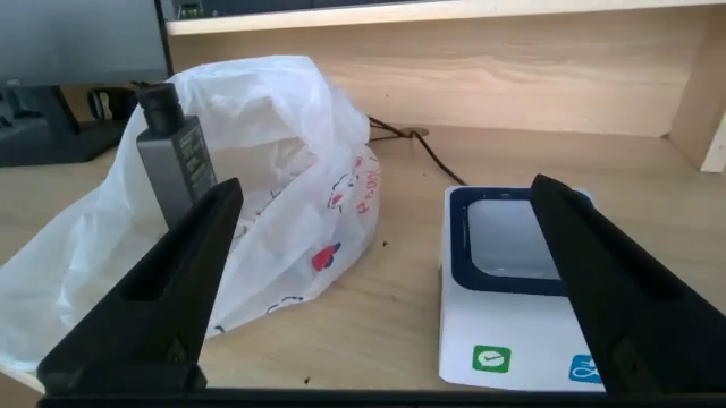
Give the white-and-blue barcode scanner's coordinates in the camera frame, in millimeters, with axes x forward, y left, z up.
(195, -81, -41)
